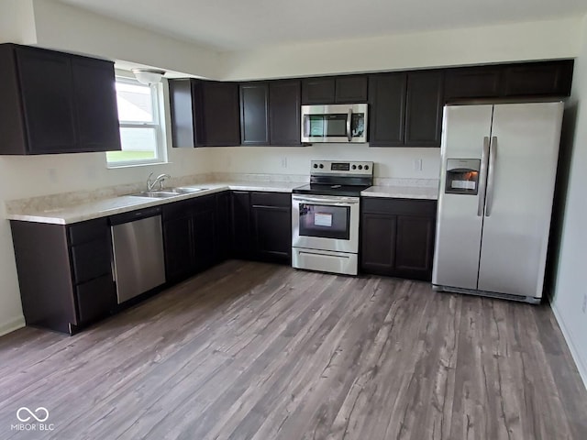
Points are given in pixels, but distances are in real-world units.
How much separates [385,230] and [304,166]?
143 cm

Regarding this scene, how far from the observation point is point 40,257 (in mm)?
3166

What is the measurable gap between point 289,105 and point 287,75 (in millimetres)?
337

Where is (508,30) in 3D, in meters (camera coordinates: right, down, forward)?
(1.91, -1.68, 3.66)

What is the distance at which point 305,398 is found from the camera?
242 cm

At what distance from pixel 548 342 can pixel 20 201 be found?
4193 millimetres

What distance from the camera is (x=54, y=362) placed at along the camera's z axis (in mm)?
2814

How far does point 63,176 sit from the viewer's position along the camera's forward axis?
11.8ft

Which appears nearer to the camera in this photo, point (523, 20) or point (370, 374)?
point (370, 374)

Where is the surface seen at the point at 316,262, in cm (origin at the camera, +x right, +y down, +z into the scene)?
(26, 48, 459)

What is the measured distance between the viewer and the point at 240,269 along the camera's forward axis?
4.75 m

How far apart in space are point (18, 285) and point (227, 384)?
2024 mm

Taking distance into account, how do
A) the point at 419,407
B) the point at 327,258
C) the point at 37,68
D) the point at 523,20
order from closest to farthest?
the point at 419,407
the point at 37,68
the point at 523,20
the point at 327,258

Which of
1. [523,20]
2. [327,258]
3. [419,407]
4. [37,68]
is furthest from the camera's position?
[327,258]

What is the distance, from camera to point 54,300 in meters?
3.19

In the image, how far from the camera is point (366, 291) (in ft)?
13.3

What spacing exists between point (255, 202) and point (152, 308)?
5.69 ft

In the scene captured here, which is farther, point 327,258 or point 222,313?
point 327,258

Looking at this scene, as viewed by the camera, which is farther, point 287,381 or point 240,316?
point 240,316

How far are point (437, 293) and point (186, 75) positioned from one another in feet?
11.5

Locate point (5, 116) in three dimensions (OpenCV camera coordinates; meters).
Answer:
(-2.06, -0.74, 2.95)

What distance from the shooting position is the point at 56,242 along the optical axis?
3.07 meters

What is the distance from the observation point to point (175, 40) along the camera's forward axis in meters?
4.15
